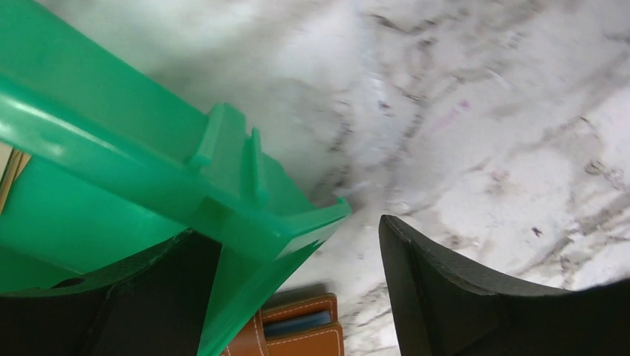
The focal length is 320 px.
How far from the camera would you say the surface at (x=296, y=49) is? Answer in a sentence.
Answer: Relative to the camera, the surface at (x=296, y=49) sits at a depth of 12.6cm.
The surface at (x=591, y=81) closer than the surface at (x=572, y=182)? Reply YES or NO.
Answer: YES
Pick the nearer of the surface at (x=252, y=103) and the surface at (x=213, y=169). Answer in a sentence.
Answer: Of the two, the surface at (x=252, y=103) and the surface at (x=213, y=169), the one nearest the camera is the surface at (x=213, y=169).
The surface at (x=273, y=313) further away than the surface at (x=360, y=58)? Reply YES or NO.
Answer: YES
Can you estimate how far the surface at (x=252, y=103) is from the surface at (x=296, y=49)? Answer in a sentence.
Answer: The distance of the surface at (x=296, y=49) from the surface at (x=252, y=103) is about 2.8cm.
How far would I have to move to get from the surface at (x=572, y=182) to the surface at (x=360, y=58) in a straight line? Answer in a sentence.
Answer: Measured point to point, the surface at (x=572, y=182) and the surface at (x=360, y=58) are 14.9cm apart.
